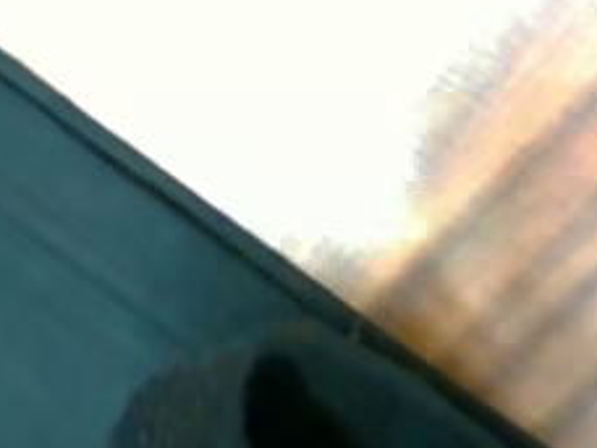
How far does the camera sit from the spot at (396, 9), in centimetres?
About 12.2 cm.

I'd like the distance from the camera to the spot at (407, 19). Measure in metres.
About 0.122 m.

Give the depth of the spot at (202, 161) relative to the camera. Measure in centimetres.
About 12.8 cm.

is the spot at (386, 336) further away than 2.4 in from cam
Yes.

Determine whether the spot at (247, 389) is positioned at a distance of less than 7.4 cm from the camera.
No.

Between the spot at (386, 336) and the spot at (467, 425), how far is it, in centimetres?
About 1.6 cm.

